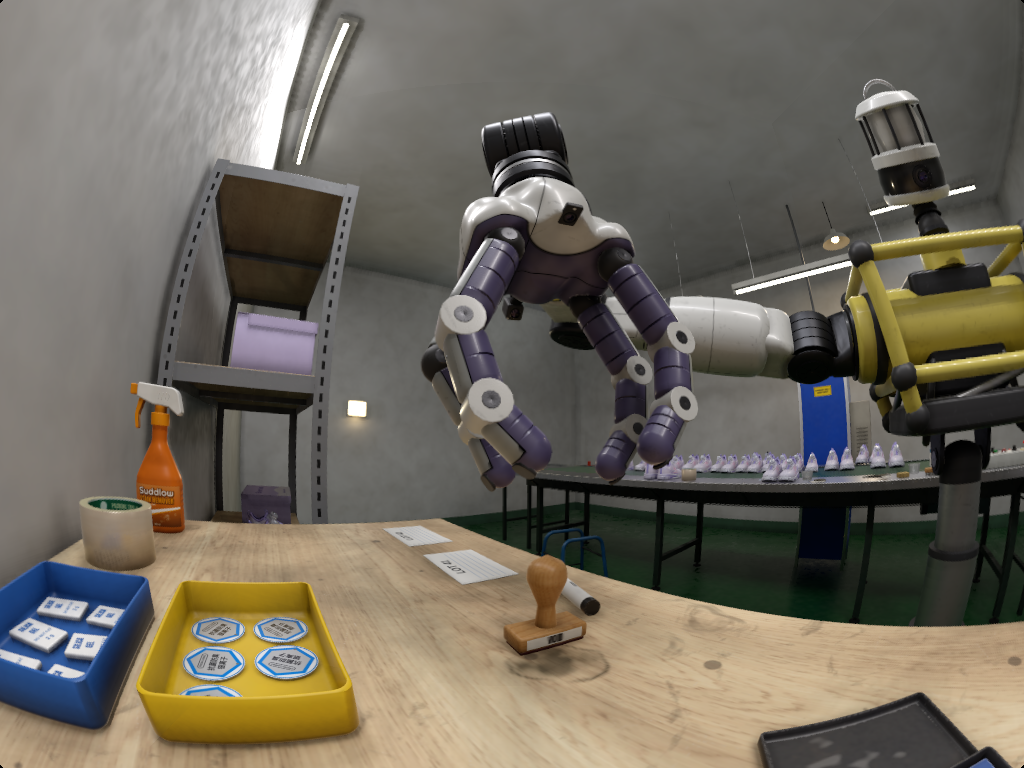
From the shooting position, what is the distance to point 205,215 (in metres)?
0.66

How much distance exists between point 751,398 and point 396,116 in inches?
158.73

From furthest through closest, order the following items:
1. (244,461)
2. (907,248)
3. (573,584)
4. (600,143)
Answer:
1. (244,461)
2. (600,143)
3. (907,248)
4. (573,584)

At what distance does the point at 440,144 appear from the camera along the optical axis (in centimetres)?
215.8

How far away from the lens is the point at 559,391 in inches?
217.89

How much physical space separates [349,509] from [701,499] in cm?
329.1

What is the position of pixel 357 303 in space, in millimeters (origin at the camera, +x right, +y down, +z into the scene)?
(-1697, -884, 3932)

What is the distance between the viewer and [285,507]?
1313 millimetres

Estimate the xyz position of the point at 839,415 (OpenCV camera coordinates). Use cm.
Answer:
(228.1, 21.9, 199.1)

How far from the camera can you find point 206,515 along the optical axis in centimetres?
121.3

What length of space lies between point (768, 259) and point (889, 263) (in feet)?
4.58

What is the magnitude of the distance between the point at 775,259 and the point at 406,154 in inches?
146.56

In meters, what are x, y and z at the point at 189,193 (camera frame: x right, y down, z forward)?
(-0.747, -0.442, 0.590)

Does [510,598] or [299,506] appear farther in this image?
[299,506]

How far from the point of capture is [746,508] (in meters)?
3.40

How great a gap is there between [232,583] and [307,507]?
3772mm

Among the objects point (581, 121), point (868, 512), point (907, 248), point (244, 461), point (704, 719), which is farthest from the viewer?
point (244, 461)

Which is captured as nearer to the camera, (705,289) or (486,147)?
(486,147)

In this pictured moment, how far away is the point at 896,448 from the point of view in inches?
53.22

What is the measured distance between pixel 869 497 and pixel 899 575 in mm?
1075

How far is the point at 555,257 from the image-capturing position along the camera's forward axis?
0.30 m

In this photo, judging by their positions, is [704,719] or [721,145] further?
[721,145]

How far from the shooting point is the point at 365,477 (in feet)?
12.37
